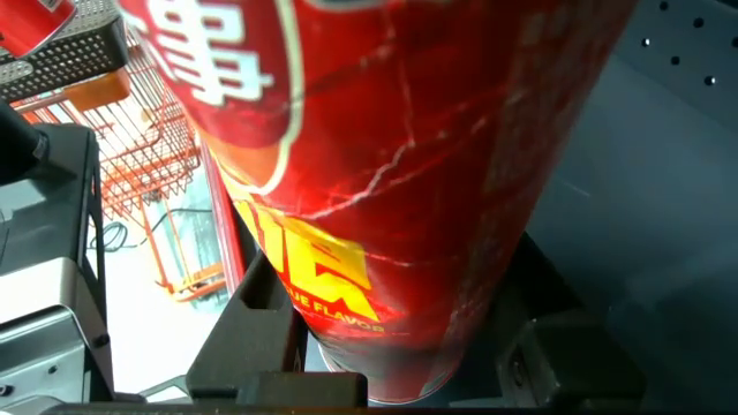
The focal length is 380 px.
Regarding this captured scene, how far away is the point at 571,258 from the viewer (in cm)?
20.5

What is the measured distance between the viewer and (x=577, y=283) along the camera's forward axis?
19.7 centimetres

